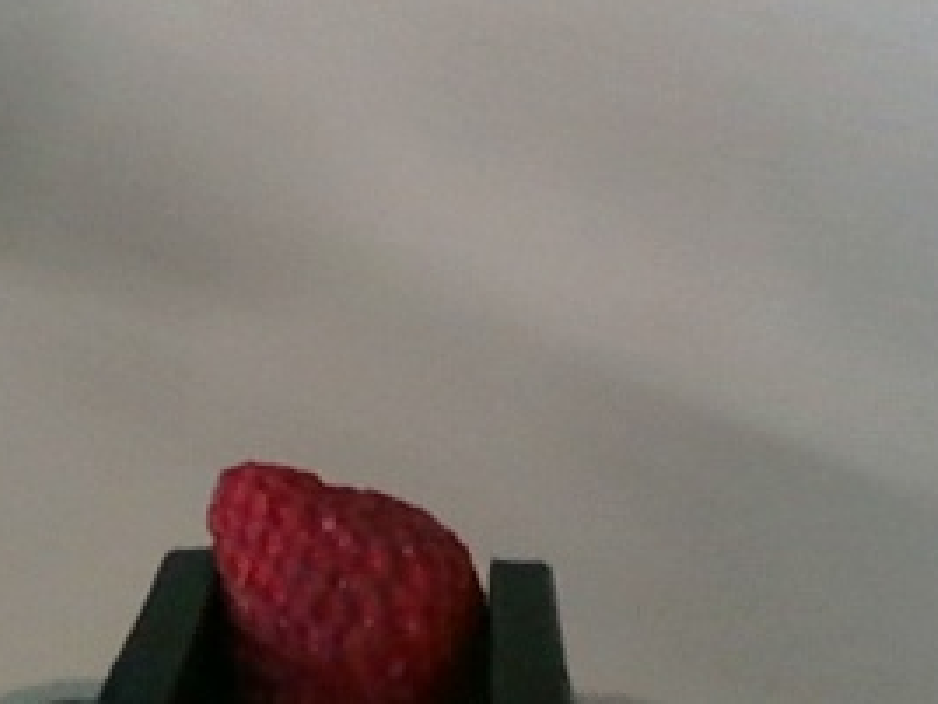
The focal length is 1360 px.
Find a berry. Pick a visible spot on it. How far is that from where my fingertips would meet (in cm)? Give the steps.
Where the fingertips would meet: at (356, 685), depth ~ 16.4 cm
Berry: at (348, 621), depth ~ 13.9 cm
Forward = object depth - fingertip depth = 13.9 - 16.4 = -2.5 cm
Right of the fingertips ~ 0.1 cm
Down from the fingertips ~ -1.6 cm
Straight-line distance = sqrt(forward**2 + right**2 + down**2) = sqrt((-2.5)**2 + 0.1**2 + (-1.6)**2) = 3.0 cm
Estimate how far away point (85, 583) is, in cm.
28.9
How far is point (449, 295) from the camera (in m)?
0.27
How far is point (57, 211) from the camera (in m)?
0.27
